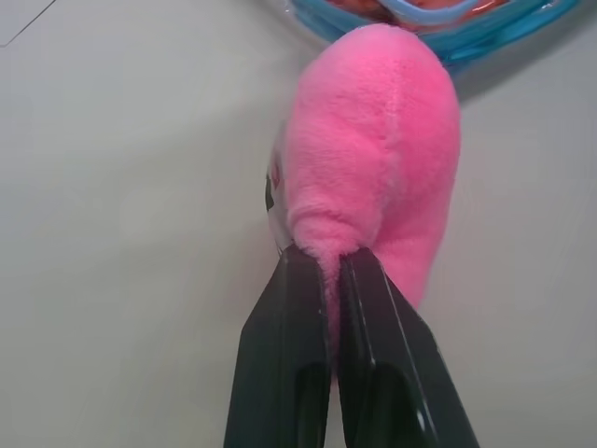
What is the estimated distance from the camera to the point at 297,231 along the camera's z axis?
0.082 metres

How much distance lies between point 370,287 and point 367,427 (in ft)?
0.080

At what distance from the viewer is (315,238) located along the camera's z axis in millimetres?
79

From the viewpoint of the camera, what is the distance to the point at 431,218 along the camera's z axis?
0.100 metres

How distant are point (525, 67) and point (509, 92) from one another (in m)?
0.017

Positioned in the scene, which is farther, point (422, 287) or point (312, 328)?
point (422, 287)

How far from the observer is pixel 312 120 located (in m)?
0.087

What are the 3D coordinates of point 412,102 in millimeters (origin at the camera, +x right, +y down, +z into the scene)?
(27, -29, 85)

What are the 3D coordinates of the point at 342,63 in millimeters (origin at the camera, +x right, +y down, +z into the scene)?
(11, -39, 87)

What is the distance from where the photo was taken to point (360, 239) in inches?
3.23

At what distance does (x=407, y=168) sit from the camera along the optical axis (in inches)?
3.39

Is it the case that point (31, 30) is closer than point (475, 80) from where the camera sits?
No

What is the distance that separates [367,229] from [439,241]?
0.038 m

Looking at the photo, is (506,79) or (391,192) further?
(506,79)

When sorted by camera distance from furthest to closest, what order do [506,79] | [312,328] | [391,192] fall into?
1. [506,79]
2. [391,192]
3. [312,328]

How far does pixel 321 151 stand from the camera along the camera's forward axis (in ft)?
0.273

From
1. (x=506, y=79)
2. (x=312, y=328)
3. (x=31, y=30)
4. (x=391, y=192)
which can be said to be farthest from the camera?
(x=31, y=30)

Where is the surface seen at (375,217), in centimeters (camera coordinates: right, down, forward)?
(1.7, -0.2, 8.4)

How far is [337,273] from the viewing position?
76 mm

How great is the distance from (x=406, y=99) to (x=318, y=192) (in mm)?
30

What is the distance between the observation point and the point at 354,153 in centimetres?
8.2

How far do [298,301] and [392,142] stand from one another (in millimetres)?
43
